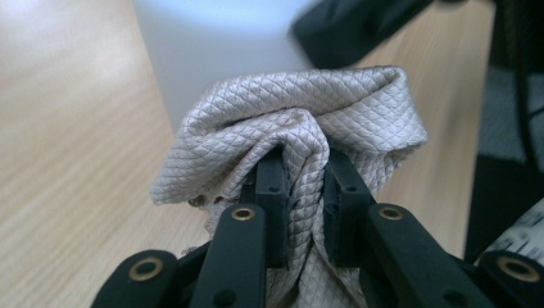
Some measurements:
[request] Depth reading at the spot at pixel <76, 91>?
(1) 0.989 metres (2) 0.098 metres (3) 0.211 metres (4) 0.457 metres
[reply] (3) 0.211 metres
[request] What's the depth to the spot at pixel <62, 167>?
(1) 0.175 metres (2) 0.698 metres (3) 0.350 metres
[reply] (1) 0.175 metres
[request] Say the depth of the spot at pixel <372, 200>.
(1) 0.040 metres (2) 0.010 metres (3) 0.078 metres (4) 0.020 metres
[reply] (3) 0.078 metres
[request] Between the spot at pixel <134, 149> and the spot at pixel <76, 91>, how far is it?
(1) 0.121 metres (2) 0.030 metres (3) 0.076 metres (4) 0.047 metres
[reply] (3) 0.076 metres
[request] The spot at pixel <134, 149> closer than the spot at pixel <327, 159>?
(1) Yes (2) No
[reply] (2) No
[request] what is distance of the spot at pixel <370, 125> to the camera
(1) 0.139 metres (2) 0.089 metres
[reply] (2) 0.089 metres
